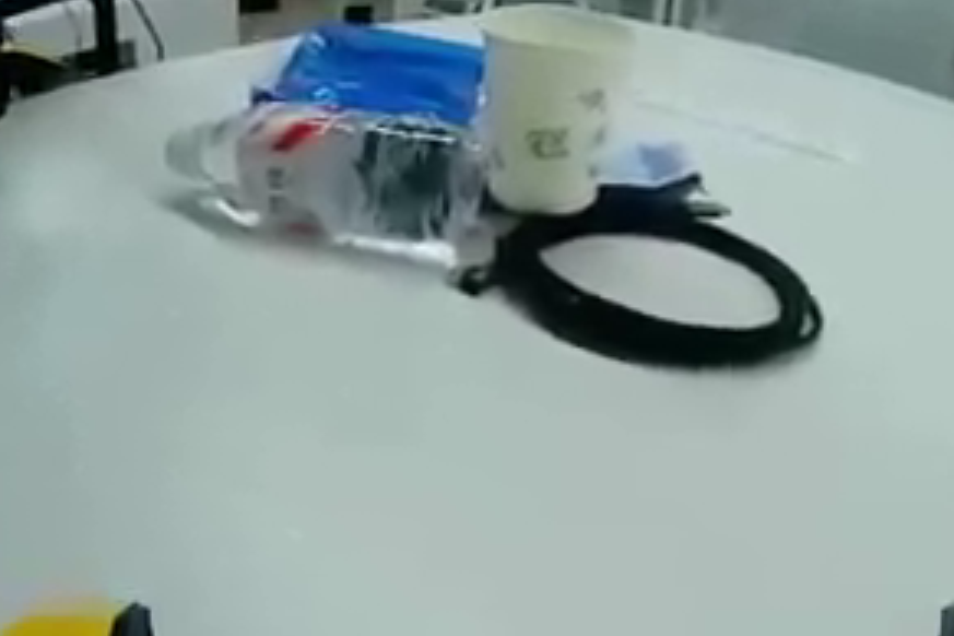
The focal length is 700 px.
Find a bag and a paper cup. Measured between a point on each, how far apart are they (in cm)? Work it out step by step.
Bag: at (378, 70), depth ~ 38.0 cm
Paper cup: at (552, 109), depth ~ 28.6 cm
Offset across the image ~ 11.0 cm
Depth offset = 38.0 - 28.6 = 9.4 cm
Total distance = sqrt(offset across the image**2 + depth offset**2) = sqrt(11.0**2 + 9.4**2) = 14.5 cm
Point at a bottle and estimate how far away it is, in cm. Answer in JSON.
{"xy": [322, 185], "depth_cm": 30.4}
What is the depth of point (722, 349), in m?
0.250
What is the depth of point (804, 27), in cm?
112.8
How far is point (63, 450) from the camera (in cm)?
18.5
